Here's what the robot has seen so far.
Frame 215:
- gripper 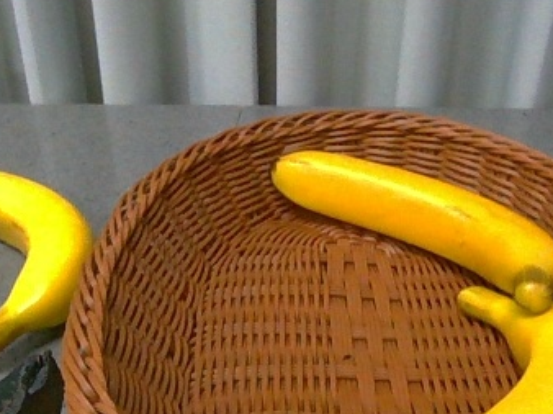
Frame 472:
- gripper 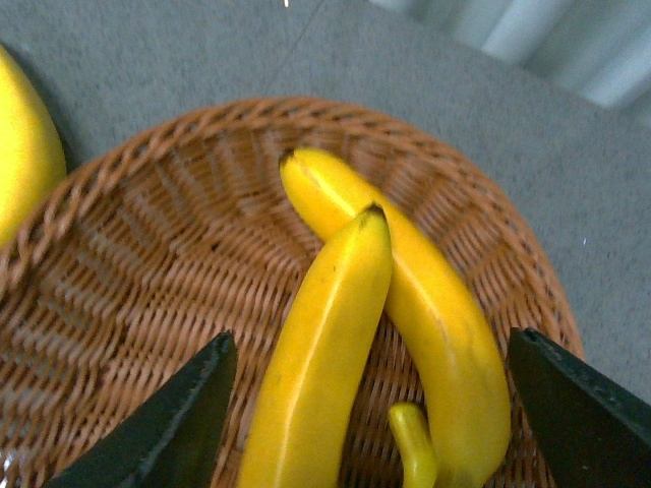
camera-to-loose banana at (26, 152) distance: 205 millimeters
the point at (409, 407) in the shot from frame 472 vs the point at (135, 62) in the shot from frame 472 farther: the point at (135, 62) in the shot from frame 472
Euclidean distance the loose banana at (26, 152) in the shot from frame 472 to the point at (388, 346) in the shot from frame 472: 216 millimeters
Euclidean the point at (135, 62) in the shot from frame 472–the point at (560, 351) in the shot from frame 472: 317 millimeters
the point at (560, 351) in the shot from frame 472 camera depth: 87 millimeters
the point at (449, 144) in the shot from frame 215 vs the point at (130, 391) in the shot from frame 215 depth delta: 165 millimeters
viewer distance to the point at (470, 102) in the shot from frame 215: 645 millimeters
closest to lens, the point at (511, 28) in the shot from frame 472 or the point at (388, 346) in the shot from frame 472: the point at (388, 346) in the shot from frame 472
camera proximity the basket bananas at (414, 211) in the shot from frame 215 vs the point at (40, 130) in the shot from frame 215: the basket bananas at (414, 211) in the shot from frame 215
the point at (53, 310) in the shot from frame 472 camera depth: 171 millimeters
